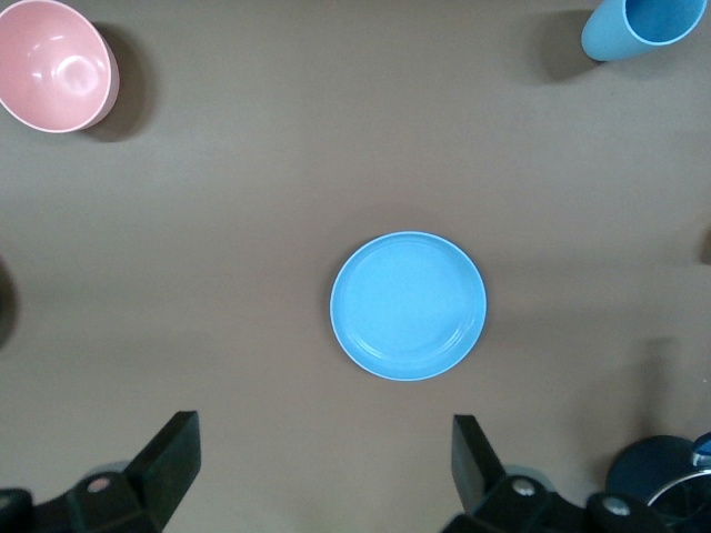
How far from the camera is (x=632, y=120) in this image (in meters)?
0.517

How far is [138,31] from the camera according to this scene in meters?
0.502

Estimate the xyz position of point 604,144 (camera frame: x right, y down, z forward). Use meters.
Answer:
(0.302, -0.151, 0.523)

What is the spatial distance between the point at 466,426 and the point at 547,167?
1.561 feet

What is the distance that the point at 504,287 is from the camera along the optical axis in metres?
0.562

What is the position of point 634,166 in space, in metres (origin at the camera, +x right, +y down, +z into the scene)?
(0.343, -0.127, 0.528)

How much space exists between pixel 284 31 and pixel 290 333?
1.225 feet

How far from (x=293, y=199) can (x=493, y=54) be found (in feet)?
0.966

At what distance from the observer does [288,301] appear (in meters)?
0.568

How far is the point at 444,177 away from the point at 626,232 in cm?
24.4

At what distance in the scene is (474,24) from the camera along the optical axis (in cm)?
49.7

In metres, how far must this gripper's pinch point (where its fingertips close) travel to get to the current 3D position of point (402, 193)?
0.410

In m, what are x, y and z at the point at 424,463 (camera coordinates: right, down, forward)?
(0.096, 0.281, 0.615)

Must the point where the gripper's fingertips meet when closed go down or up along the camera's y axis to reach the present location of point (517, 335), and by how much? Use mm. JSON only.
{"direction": "down", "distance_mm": 31}

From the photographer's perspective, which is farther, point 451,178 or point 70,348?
point 70,348

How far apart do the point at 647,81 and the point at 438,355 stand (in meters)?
0.419

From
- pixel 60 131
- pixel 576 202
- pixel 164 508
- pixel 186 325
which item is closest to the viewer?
pixel 164 508

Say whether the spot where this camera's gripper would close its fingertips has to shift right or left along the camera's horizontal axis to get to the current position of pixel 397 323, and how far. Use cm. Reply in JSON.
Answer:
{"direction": "right", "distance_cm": 6.2}

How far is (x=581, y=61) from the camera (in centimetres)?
50.4

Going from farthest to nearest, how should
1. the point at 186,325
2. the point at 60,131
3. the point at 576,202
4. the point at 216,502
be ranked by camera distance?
the point at 216,502
the point at 186,325
the point at 576,202
the point at 60,131

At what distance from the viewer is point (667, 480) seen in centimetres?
52.4

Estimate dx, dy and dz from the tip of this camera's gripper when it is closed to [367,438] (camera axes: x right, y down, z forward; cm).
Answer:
(2.3, 18.1, 44.4)

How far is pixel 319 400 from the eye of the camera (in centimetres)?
59.6

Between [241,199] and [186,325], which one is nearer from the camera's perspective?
[241,199]

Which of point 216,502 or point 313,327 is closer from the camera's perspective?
point 313,327

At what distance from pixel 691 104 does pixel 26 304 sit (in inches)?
34.81

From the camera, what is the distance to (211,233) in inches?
21.66
